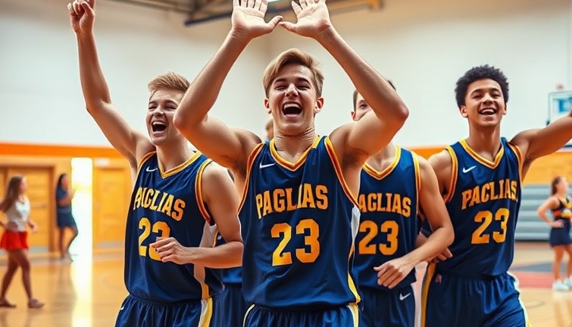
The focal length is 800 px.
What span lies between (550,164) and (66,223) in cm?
1246

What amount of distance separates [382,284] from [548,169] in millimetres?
18083

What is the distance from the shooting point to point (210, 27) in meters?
24.4

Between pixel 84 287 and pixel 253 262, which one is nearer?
pixel 253 262

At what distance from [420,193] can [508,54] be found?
17.2 metres

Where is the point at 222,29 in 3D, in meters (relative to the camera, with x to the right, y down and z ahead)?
(-1.97, -4.15, 24.73)

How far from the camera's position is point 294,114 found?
11.0 feet

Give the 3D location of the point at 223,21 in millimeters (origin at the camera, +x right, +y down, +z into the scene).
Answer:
(-1926, -4396, 24779)

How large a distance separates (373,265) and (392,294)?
0.20 metres

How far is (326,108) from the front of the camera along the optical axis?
2446 cm

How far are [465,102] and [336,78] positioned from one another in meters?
19.3

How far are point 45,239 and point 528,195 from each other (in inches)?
509

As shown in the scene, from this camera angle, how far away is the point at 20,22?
19981 mm

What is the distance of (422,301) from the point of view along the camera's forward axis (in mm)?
4772

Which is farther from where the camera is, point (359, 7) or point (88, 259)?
point (359, 7)

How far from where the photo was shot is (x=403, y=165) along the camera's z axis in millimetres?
4776

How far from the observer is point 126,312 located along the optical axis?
4048mm

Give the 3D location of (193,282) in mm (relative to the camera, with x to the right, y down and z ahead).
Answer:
(-463, 597, 4016)

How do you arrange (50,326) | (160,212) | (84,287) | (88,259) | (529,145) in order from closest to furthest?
1. (160,212)
2. (529,145)
3. (50,326)
4. (84,287)
5. (88,259)

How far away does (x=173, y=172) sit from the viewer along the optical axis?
409 cm

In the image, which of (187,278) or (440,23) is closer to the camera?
(187,278)

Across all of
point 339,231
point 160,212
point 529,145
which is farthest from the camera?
point 529,145

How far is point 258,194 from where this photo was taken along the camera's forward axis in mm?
3346
